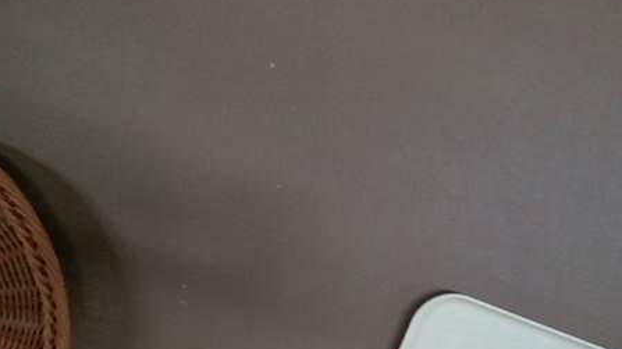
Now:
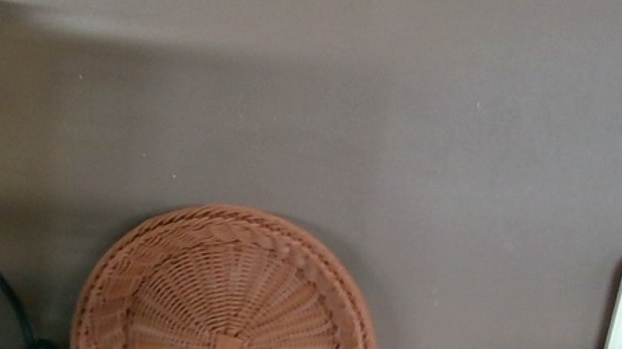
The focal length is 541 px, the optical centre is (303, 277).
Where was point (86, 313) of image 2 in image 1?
out of view
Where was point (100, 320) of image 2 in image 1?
out of view
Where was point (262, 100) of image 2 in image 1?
out of view
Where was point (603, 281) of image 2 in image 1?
[388, 322]
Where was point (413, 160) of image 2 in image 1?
[181, 117]
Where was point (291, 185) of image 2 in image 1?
[28, 114]
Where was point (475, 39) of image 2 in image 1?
out of view
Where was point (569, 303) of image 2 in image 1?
[344, 340]
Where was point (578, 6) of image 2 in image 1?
out of view
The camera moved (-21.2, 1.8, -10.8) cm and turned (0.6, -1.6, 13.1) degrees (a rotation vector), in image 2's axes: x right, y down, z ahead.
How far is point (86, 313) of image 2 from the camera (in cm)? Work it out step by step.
Match in image 1: out of view, so can't triangulate
Estimated depth ~ 50.7 cm
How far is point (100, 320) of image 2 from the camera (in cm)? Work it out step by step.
Match in image 1: out of view, so can't triangulate
Estimated depth ~ 52.4 cm
